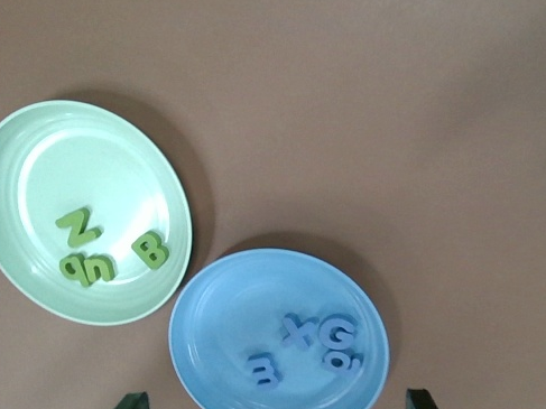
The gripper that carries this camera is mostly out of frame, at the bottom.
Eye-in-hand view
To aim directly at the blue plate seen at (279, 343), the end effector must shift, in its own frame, down.
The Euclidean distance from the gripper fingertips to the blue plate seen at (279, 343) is 249 mm.
